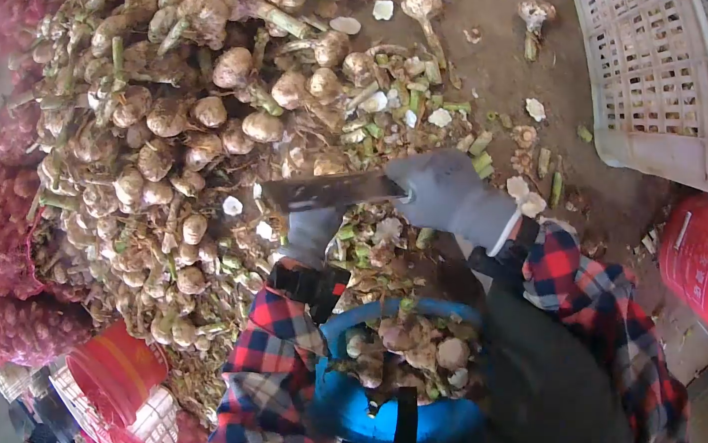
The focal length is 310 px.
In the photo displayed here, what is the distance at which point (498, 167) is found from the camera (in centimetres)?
42.9

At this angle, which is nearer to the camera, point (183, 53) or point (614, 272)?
point (614, 272)

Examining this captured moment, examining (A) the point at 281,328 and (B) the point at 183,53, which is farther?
(B) the point at 183,53

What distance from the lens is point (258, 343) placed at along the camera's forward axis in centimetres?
27.6

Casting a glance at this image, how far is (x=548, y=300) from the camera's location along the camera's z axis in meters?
0.238

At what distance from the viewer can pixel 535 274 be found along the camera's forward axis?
238 mm

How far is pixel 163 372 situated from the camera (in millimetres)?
696

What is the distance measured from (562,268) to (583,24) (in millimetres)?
443

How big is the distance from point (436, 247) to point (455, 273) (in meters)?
0.059

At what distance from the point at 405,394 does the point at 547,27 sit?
65.3cm

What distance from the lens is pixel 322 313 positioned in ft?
1.134

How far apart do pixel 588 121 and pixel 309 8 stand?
492 mm

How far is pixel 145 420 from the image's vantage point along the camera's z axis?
63.6 centimetres

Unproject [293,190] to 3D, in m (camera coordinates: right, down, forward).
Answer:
(-0.050, -0.026, 0.252)

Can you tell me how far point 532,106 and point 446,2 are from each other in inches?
8.44

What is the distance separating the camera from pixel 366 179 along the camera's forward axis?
0.294 meters

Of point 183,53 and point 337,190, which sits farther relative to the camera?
point 183,53

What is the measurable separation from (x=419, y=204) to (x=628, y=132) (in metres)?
0.334

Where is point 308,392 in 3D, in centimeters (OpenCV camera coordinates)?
(-5.2, 18.9, 30.1)

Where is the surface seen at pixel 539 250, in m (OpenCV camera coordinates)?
(0.162, 0.023, 0.232)

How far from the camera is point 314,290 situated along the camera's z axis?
0.331 meters
